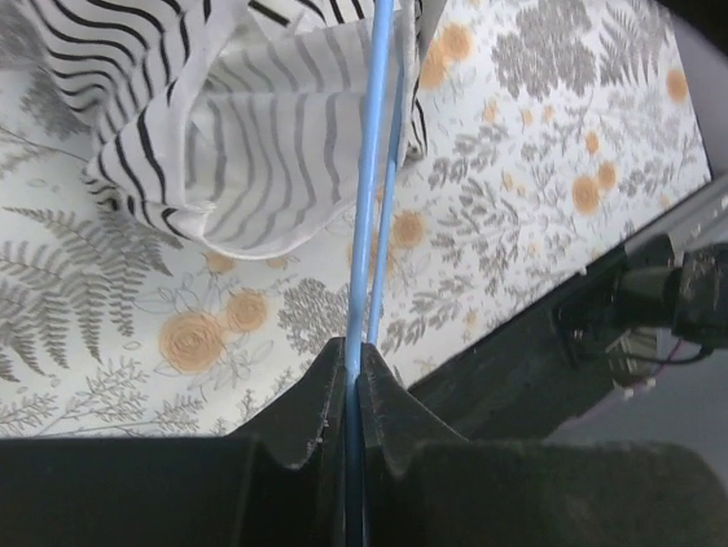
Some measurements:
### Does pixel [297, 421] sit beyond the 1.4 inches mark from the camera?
Yes.

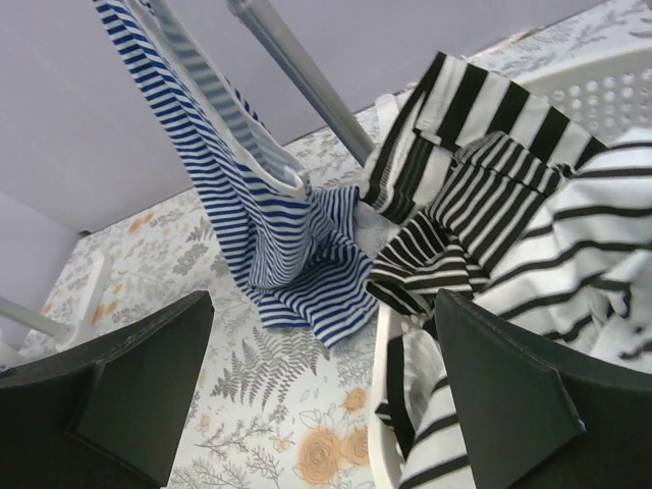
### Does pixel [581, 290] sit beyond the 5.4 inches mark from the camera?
Yes.

